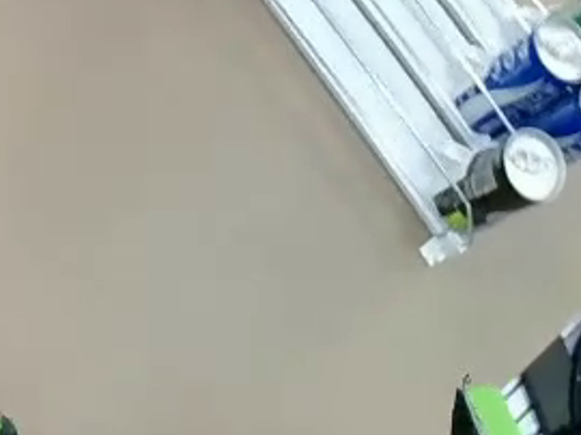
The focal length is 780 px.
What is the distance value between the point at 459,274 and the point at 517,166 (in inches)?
5.54

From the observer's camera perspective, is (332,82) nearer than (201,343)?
No

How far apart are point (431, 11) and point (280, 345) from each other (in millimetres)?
324

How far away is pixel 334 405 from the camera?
59.4 centimetres

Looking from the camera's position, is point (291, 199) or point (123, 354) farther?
point (291, 199)

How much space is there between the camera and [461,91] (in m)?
0.657

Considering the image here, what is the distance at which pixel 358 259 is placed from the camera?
0.621m

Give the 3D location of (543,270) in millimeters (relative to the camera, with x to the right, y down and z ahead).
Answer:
(226, 48, 672)

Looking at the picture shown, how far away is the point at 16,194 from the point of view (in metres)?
0.551

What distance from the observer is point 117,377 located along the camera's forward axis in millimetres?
549

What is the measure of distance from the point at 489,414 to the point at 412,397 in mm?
507

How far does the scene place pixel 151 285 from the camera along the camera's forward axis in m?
0.569

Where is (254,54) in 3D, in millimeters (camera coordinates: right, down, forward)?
(-28, -132, 626)

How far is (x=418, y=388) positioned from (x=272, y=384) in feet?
0.403

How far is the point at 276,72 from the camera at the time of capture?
62.9 cm

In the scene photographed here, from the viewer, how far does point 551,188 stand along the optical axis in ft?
1.769

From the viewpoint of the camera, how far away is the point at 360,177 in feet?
2.082

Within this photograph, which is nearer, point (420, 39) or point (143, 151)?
point (143, 151)

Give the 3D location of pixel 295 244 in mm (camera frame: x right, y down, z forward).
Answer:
(5, 21, 608)

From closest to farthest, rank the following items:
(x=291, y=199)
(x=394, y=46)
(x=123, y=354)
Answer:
(x=123, y=354)
(x=291, y=199)
(x=394, y=46)

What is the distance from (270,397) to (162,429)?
8.5 cm

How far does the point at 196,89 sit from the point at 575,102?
291mm

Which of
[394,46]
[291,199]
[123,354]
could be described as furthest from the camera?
[394,46]
